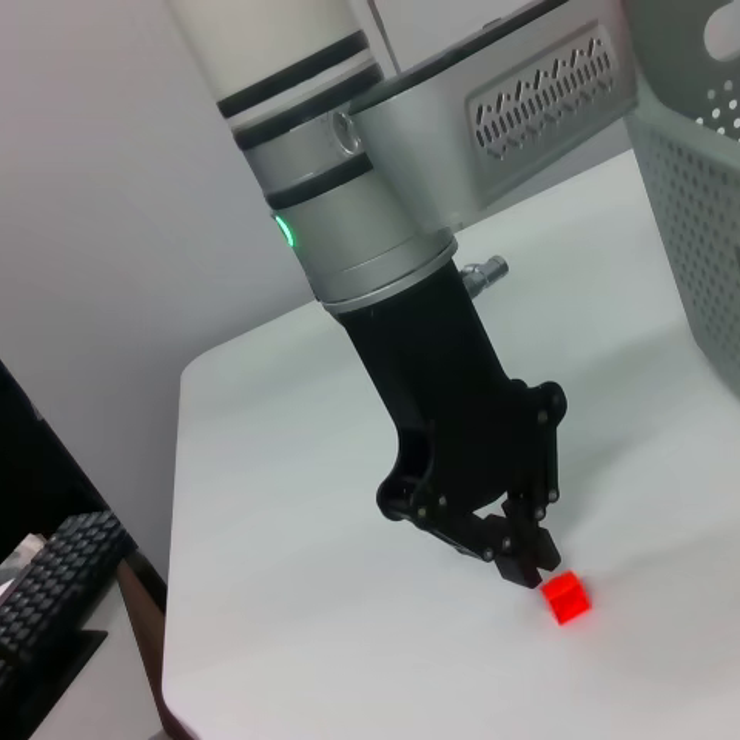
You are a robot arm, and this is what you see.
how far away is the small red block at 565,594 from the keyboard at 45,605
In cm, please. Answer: 70.1 centimeters.
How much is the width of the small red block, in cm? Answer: 1.6 centimeters.
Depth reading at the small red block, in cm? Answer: 39.7 centimeters.
